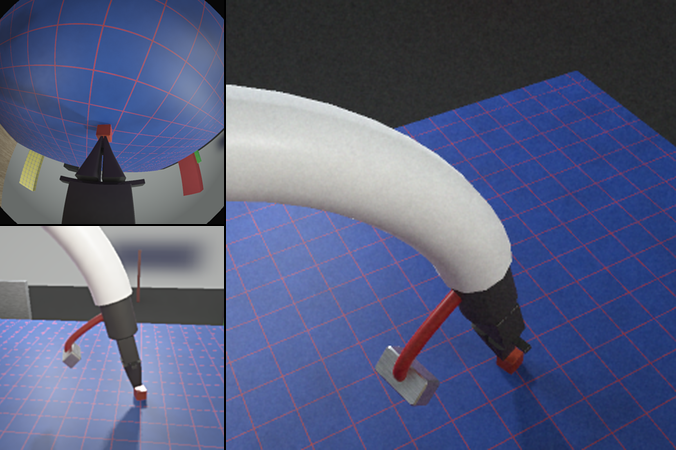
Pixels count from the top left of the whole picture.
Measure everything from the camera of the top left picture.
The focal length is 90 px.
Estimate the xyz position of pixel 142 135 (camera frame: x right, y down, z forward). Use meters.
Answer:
(0.059, 0.046, 0.165)

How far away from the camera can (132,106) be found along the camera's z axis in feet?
0.379

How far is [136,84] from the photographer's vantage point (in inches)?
3.71

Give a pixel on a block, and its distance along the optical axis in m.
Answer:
(104, 131), 0.132 m

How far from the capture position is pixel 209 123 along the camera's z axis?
13.8 centimetres

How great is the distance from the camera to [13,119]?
0.162 meters

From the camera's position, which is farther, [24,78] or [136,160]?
[136,160]

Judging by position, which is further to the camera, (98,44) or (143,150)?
(143,150)

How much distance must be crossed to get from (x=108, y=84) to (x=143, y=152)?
21.2 centimetres

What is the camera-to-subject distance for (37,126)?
16.6 centimetres

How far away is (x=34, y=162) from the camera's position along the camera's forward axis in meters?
0.784

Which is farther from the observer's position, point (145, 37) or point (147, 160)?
point (147, 160)

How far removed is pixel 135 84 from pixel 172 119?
0.095 meters

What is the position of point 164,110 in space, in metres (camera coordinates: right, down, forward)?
(0.076, -0.002, 0.118)

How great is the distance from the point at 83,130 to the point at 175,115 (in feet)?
0.538

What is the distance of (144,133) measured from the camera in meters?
0.158

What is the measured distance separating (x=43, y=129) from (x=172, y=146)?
13.69 inches

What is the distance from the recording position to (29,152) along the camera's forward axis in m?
0.839
